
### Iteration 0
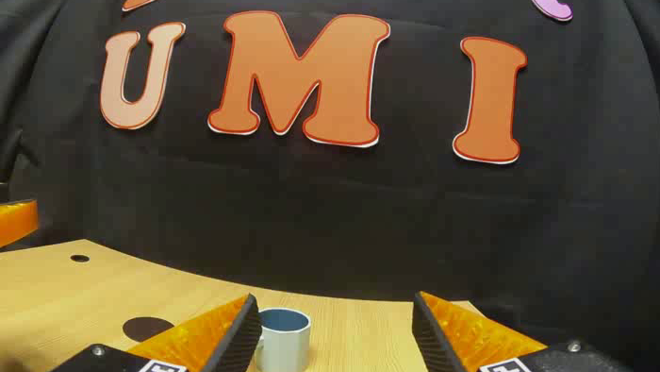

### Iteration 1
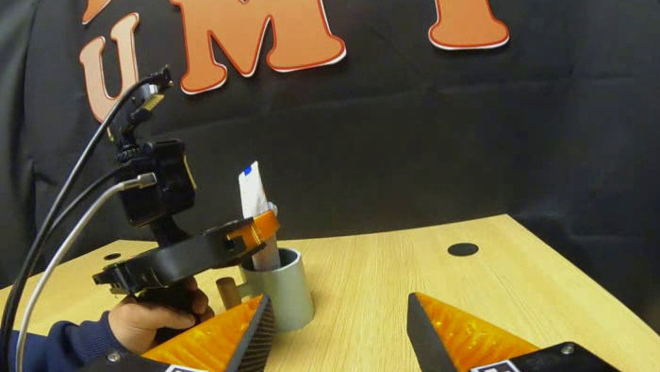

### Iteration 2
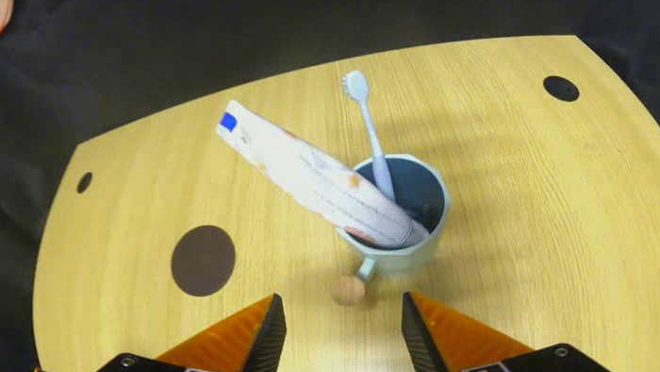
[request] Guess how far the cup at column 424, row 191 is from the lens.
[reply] Around 22.0 centimetres
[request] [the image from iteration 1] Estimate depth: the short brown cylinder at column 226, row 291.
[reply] Around 29.9 centimetres
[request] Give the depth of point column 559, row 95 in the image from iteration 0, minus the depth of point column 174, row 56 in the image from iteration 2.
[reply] 15.5 centimetres
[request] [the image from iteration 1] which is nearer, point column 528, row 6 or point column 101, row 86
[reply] Point column 528, row 6
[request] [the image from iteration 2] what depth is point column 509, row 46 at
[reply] Around 37.7 centimetres
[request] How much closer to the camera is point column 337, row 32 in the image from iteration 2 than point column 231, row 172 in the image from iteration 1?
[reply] 26.6 centimetres
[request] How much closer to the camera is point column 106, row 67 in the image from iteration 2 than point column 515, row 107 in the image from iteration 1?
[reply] 10.8 centimetres
